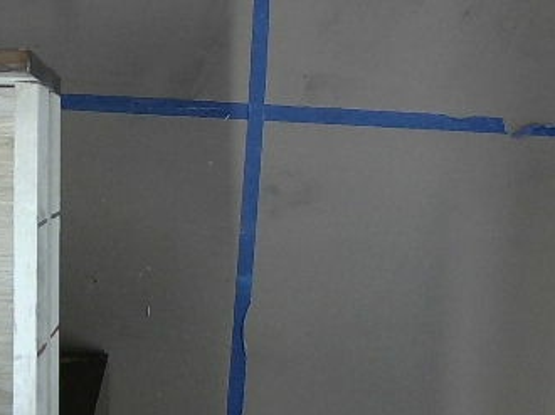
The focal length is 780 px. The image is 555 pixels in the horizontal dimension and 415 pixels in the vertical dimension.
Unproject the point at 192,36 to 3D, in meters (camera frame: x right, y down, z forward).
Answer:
(-0.051, -0.102, 0.459)

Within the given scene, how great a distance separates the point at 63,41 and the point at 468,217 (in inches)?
10.63

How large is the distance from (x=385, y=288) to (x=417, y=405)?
0.262 feet

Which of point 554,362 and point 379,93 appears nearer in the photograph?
point 379,93

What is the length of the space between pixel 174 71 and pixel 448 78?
16.7cm

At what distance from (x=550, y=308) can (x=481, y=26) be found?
183 millimetres

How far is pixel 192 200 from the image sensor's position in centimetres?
47.3

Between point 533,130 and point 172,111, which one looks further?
point 533,130

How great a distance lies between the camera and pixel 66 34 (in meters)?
0.45

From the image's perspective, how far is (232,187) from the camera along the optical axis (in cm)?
47.6

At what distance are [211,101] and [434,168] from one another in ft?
0.47

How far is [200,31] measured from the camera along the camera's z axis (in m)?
0.46

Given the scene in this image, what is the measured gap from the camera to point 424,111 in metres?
0.48

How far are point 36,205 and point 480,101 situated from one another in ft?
0.97

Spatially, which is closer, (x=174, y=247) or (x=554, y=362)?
(x=174, y=247)

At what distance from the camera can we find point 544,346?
517mm

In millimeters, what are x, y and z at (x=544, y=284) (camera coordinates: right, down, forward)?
(167, 48, 511)

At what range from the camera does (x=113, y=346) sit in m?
0.48

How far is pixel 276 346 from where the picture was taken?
0.49m

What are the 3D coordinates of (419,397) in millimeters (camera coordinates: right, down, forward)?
(89, 120, 510)

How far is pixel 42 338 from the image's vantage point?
0.32m
